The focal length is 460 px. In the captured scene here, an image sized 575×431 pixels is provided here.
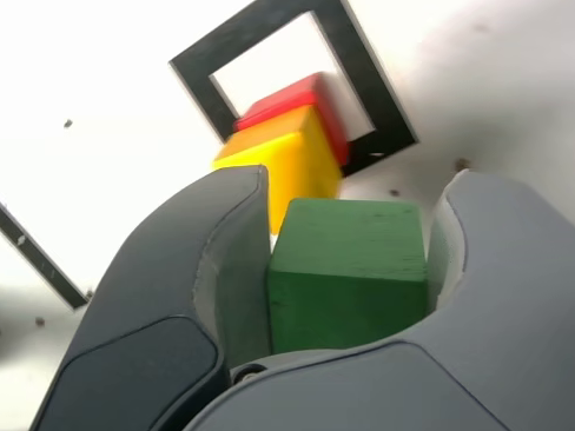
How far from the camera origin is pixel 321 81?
0.24m

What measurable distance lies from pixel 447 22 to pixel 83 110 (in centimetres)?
20.9

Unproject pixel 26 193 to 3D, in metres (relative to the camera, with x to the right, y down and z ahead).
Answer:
(-0.181, -0.015, 0.309)

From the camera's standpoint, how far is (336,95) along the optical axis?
247 mm

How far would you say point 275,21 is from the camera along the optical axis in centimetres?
23.3

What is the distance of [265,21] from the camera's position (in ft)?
0.77

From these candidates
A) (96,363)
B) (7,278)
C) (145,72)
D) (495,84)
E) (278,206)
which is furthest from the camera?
(7,278)

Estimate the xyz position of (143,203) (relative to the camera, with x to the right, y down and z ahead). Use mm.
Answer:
(-95, -8, 299)

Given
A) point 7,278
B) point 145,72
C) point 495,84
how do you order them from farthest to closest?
point 7,278 > point 145,72 > point 495,84

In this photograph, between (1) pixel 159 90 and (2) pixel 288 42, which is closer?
(2) pixel 288 42

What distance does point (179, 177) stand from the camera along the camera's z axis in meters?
0.28

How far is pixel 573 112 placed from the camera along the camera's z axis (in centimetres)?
23.4

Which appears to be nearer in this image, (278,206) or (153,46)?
(278,206)

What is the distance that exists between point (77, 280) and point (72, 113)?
0.13 m

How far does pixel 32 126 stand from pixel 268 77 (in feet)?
0.51

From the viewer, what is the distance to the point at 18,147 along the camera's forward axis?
292mm

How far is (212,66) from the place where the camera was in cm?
24.9

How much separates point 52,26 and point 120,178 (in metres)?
0.10

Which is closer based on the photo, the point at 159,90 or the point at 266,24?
the point at 266,24

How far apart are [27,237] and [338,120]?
24.2cm

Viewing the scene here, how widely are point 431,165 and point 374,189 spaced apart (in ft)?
0.11

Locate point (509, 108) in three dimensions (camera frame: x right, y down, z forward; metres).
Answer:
(0.113, -0.054, 0.237)

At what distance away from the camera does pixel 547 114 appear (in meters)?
0.24
